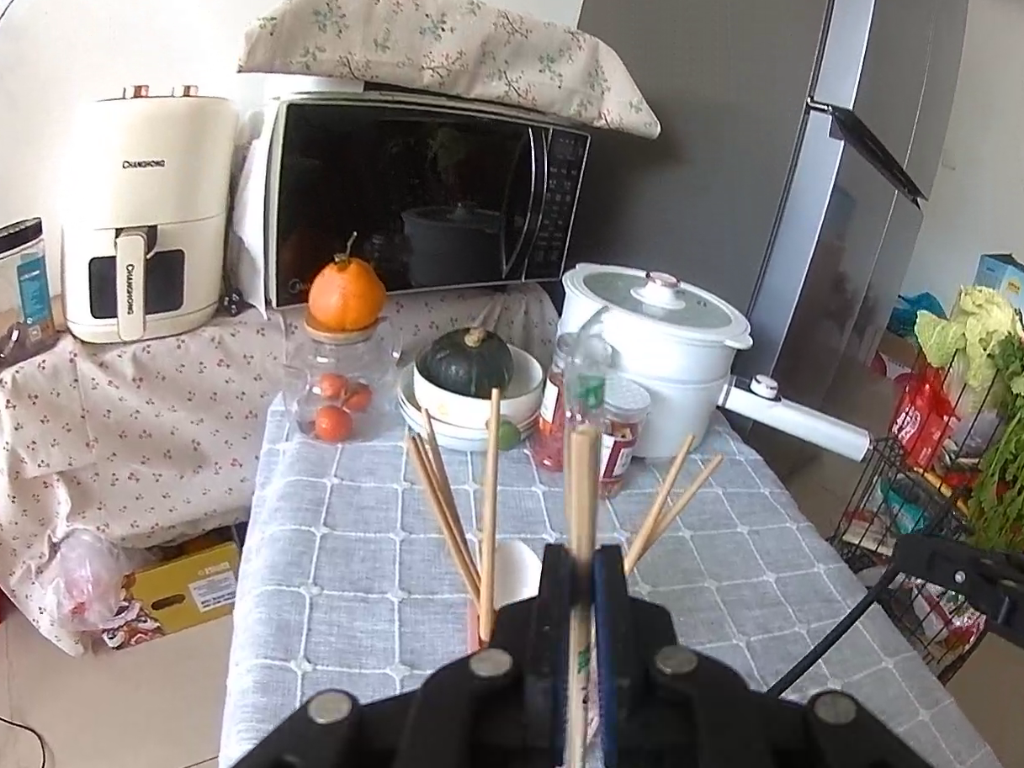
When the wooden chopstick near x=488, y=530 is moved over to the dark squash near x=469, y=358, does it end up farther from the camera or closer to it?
Farther.
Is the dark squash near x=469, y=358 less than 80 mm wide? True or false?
False.
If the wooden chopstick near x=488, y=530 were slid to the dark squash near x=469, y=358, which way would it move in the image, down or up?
Up.
